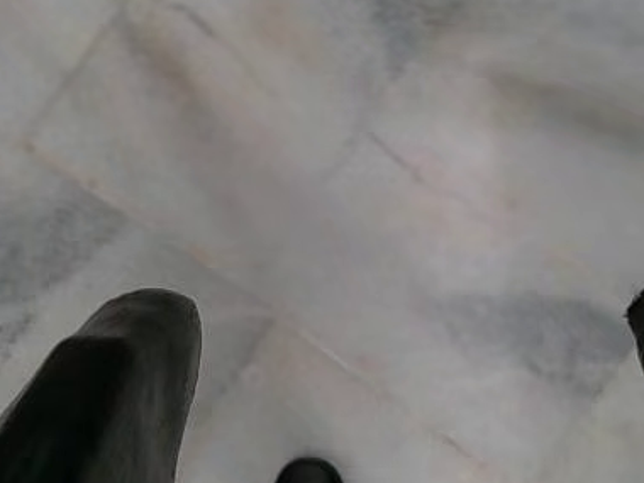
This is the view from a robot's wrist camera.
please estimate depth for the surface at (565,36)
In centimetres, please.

66.1 cm

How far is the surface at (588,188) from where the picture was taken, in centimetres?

64.3 cm

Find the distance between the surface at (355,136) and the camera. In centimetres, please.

66.6 cm

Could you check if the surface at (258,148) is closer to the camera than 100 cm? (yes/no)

yes

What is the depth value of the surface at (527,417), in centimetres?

62.6 cm

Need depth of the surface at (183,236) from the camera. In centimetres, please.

66.9 cm

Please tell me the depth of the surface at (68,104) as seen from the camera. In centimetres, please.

69.7 cm

